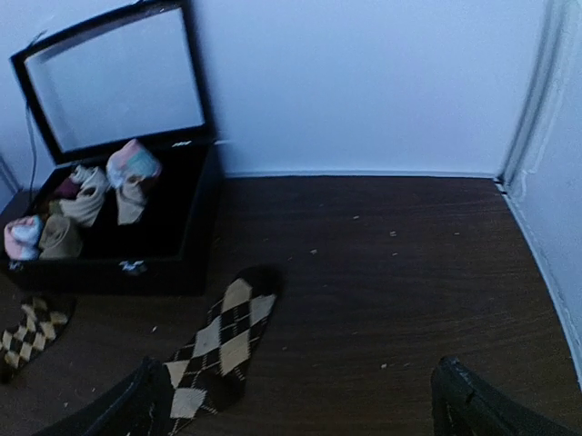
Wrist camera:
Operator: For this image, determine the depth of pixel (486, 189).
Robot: 46.4 centimeters
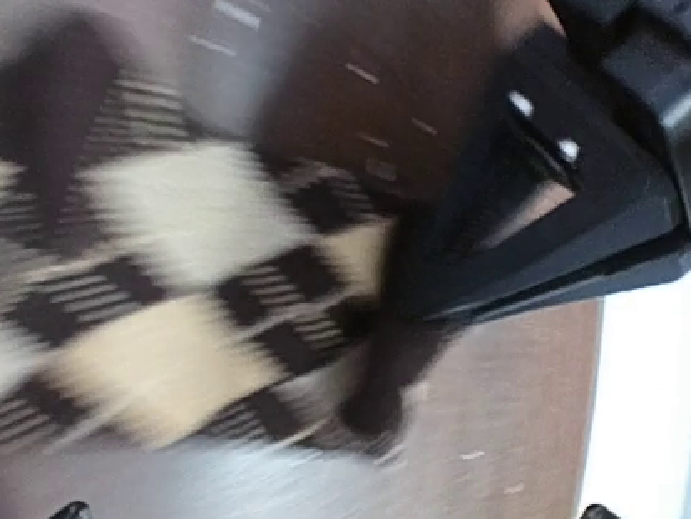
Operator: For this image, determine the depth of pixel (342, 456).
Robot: 15.6 centimeters
